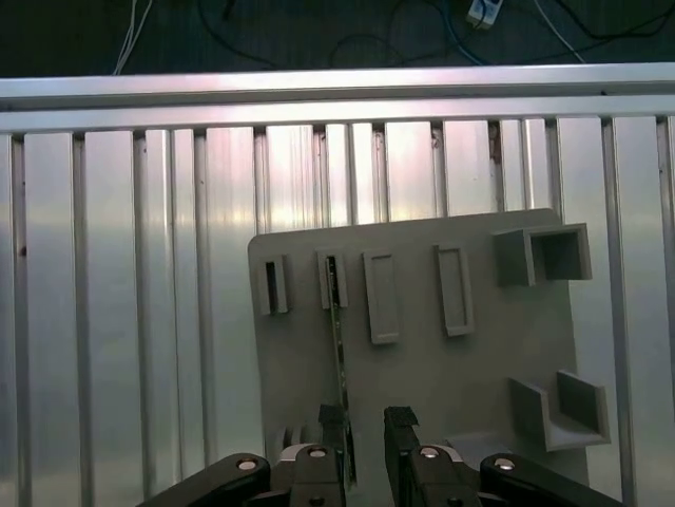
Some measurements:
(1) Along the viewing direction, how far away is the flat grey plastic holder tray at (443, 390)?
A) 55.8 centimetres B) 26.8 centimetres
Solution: B
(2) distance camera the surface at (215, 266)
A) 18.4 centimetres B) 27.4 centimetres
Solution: B
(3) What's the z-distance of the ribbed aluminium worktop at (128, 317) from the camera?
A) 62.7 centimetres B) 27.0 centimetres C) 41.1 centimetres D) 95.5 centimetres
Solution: B
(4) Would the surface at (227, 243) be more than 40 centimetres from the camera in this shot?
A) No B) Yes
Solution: A
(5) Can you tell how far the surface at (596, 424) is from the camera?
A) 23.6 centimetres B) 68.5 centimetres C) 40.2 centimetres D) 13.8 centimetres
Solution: A
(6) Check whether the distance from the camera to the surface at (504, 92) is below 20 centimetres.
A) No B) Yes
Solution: A
